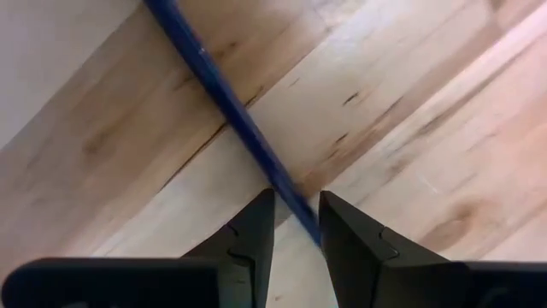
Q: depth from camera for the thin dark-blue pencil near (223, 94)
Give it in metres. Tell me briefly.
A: Roughly 0.088 m.
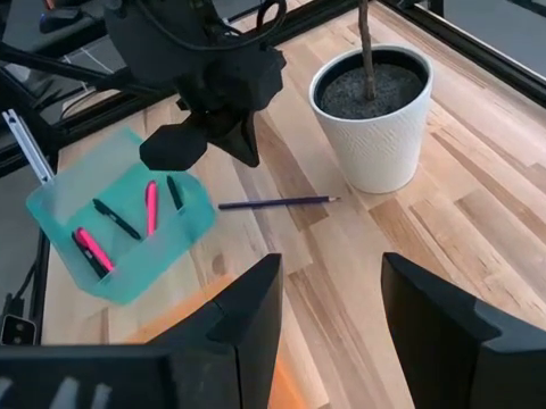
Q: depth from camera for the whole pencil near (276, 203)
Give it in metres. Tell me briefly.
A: Roughly 0.508 m.
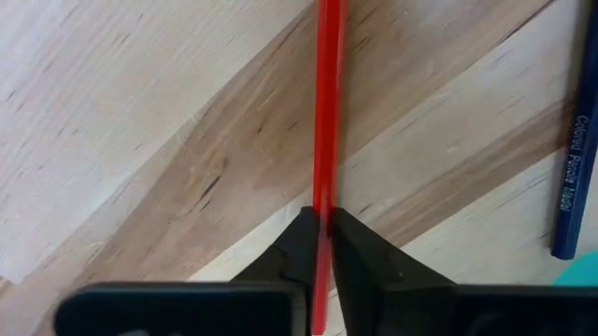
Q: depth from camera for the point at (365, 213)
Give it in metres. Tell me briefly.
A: Roughly 0.110 m.
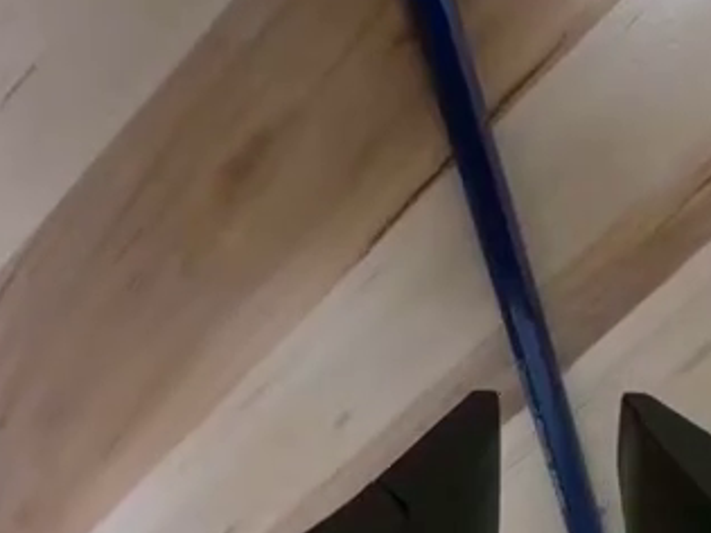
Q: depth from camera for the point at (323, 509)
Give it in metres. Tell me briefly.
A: Roughly 0.150 m.
